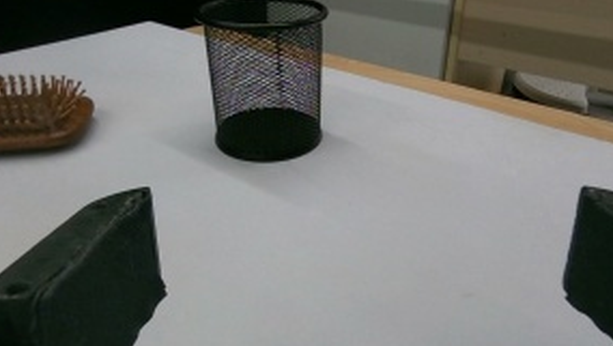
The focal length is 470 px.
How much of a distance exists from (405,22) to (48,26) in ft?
3.557

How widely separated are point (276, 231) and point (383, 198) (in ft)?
0.240

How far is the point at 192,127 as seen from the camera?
15.18 inches

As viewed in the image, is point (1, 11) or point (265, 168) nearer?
point (265, 168)

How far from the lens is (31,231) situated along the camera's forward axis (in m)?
0.270

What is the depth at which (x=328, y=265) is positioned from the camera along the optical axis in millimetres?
242

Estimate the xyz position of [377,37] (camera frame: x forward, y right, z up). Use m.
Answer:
(1.598, 0.244, 0.464)

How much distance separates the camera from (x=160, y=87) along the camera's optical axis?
0.466m

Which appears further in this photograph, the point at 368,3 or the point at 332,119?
the point at 368,3

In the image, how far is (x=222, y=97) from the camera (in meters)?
0.325

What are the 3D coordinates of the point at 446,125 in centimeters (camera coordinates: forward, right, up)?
(38.4, 11.6, 3.9)

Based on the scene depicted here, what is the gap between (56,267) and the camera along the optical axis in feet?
0.208

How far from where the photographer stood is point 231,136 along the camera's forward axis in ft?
1.099

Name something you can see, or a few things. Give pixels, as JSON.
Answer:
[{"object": "mesh cup", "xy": [265, 76]}]

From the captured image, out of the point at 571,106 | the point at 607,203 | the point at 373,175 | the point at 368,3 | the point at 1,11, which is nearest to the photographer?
the point at 607,203

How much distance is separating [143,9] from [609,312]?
1707 mm

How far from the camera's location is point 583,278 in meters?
0.092

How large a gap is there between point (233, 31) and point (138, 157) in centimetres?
12.1
